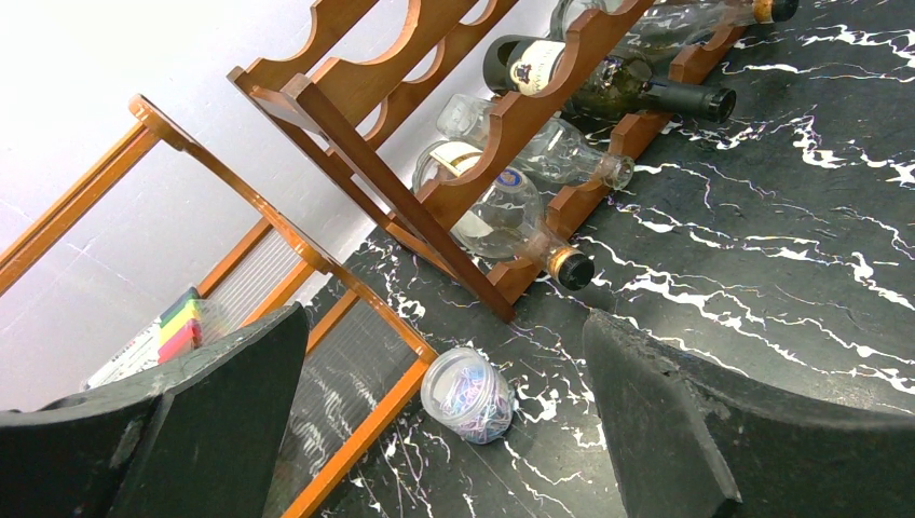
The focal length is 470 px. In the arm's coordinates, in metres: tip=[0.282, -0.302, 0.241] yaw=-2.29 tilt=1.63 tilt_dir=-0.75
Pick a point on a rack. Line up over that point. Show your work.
Rack: at (318, 105)
Where the gripper would land: (633, 506)
Gap right in the image ≈ -0.070 m
Gap up in the image ≈ 0.163 m
Image right, in the arm's axes = (cos(yaw), sin(yaw)) = (cos(-2.29), sin(-2.29)) = (-0.659, -0.752)
Image up, in the arm's axes = (-sin(yaw), cos(yaw)) = (0.752, -0.659)
Move = gap right × image right + gap up × image up = -0.070 × (-0.659, -0.752) + 0.163 × (0.752, -0.659) = (0.169, -0.055) m
New position = tip + move = (0.282, -0.302) + (0.169, -0.055) = (0.451, -0.357) m
Distance to move = √(0.169² + (-0.055)²) = 0.178 m
Lined up before moving (within 0.02 m)? 0.178 ≥ 0.02, so no
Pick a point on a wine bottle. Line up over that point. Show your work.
Wine bottle: at (624, 89)
Where the gripper would land: (633, 506)
Gap right in the image ≈ 0.101 m
Gap up in the image ≈ 0.346 m
Image right, in the arm's axes = (cos(yaw), sin(yaw)) = (cos(-2.29), sin(-2.29)) = (-0.659, -0.752)
Image up, in the arm's axes = (-sin(yaw), cos(yaw)) = (0.752, -0.659)
Move = gap right × image right + gap up × image up = 0.101 × (-0.659, -0.752) + 0.346 × (0.752, -0.659) = (0.194, -0.304) m
New position = tip + move = (0.282, -0.302) + (0.194, -0.304) = (0.476, -0.606) m
Distance to move = √(0.194² + (-0.304)²) = 0.361 m
Lined up before moving (within 0.02 m)? 0.361 ≥ 0.02, so no
